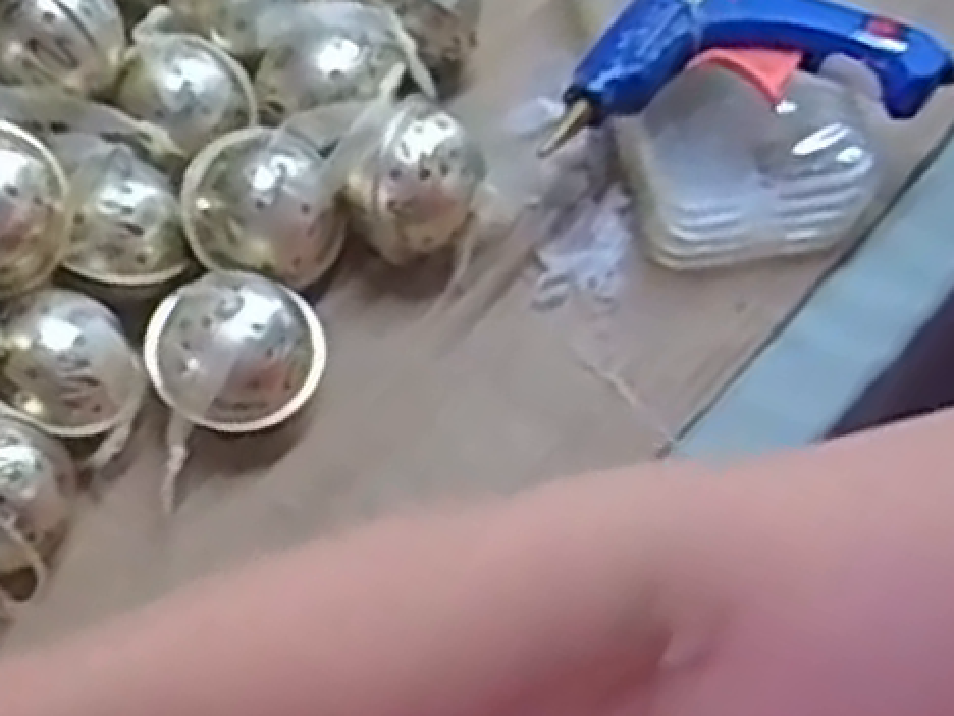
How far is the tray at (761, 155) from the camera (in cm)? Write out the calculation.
Opposite edges: (619, 168), (881, 168)
Actual span ≈ 9.8 cm
Span in pixels = 881 − 619 = 262 px
Focal length ≈ 1490 px
Distance from the camera = focal length × actual span ÷ span in pixels = 1490 × 9.8 ÷ 262 = 55.7 cm
